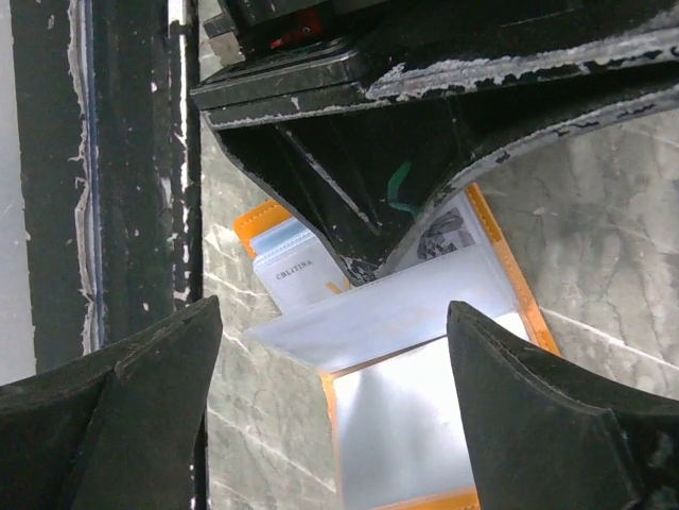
Tell me how far into the scene the spot at (377, 290) sits, measured from the camera.
1: 54.9 cm 2: 37.3 cm 3: 25.3 cm 4: 17.2 cm
4: 17.2 cm
Could you tell me how far apart the spot at (377, 290) and the spot at (125, 98) really are?
1: 17.9 cm 2: 28.2 cm
1: 17.9 cm
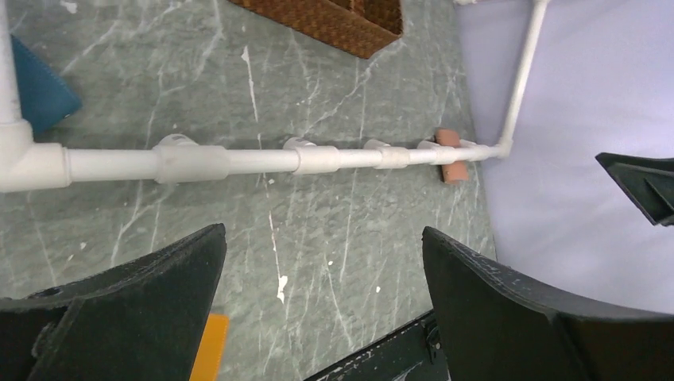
Tell me how far into the scene the spot at (563, 132) sits, measured from the camera.
1: 37.9 cm 2: 74.7 cm
2: 74.7 cm
Could you tell me how far apart the spot at (525, 164) and the spot at (589, 88) really are?
1: 12.7 cm 2: 19.9 cm 3: 8.1 cm
2: 19.9 cm
